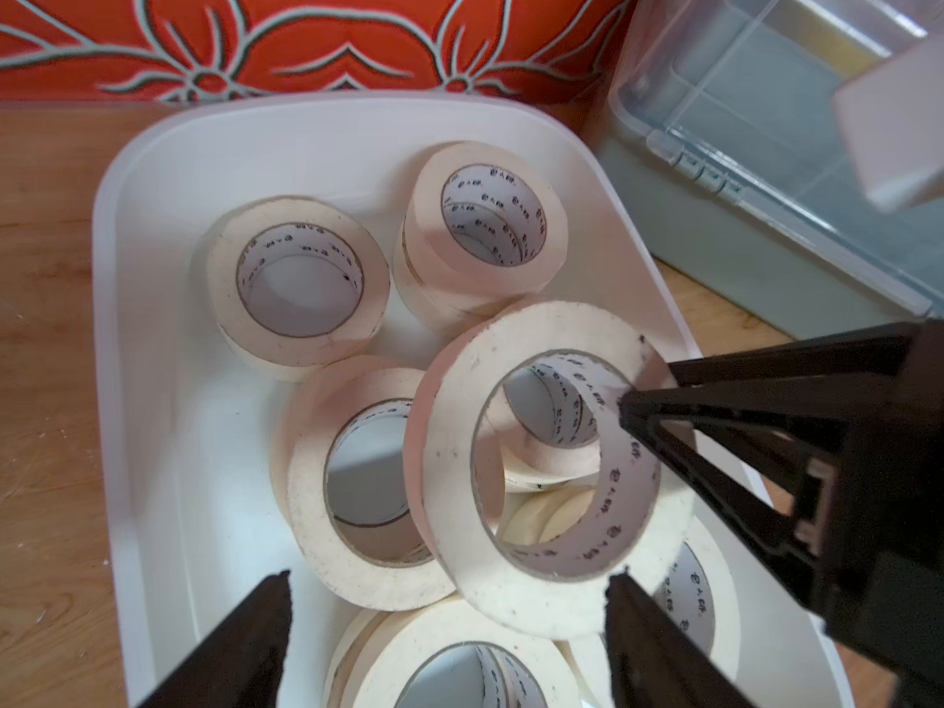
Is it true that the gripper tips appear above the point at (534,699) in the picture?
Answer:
yes
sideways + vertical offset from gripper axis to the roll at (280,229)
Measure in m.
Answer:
0.110 left / 0.031 up
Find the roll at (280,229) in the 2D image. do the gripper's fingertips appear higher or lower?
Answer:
lower
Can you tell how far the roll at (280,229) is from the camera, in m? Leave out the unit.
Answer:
0.288
